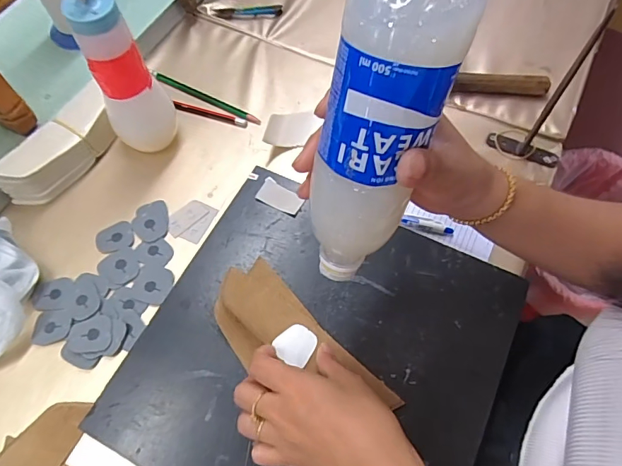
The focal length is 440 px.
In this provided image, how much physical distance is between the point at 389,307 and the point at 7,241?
0.384 meters

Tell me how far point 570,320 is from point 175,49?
599 millimetres

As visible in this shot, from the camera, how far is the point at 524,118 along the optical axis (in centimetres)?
53.9

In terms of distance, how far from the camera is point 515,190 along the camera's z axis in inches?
12.23

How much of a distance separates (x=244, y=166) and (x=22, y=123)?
24.8 cm

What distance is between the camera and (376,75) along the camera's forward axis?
0.674ft

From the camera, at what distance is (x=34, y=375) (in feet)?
1.329

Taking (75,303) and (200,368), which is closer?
(200,368)

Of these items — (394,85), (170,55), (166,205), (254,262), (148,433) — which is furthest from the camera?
(170,55)

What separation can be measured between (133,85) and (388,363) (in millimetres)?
363

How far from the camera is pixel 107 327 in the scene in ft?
1.378

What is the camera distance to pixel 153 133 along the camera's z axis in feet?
1.695

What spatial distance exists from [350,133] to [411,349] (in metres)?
0.242

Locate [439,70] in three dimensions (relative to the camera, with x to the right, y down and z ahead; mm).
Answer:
(59, -75, 207)

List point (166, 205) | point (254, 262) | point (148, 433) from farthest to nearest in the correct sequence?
point (166, 205)
point (254, 262)
point (148, 433)

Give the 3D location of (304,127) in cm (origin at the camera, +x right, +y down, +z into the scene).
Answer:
(-0.7, -12.6, 53.2)

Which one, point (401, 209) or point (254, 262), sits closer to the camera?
point (401, 209)

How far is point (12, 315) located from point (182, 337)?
0.154 metres

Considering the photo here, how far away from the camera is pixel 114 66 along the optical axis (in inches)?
16.36

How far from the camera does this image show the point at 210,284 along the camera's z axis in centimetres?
42.3

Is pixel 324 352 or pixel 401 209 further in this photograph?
pixel 324 352

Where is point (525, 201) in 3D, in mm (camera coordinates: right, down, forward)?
(151, -22, 315)

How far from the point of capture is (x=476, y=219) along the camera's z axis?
326 mm
